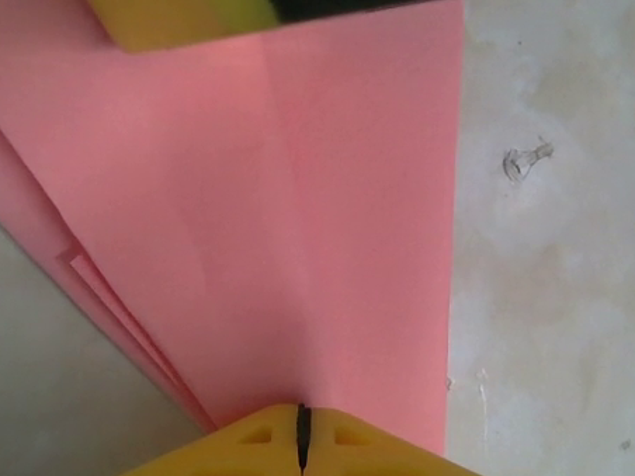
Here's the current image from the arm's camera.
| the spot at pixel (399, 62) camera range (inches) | 4.1 |
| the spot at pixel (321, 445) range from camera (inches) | 3.0 |
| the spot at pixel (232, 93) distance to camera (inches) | 3.6 |
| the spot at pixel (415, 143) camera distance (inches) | 4.2 |
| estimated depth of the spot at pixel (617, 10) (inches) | 5.1 |
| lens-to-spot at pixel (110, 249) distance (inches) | 3.3 |
